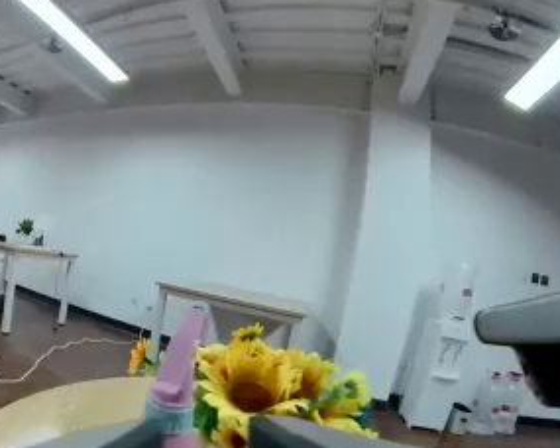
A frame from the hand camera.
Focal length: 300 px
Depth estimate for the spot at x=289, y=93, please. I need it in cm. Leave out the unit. 314
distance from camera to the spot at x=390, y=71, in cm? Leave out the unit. 301
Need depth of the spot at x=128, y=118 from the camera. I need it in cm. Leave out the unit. 327
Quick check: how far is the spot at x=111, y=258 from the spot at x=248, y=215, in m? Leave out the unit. 1.62
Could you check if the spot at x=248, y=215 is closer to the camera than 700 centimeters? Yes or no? Yes.
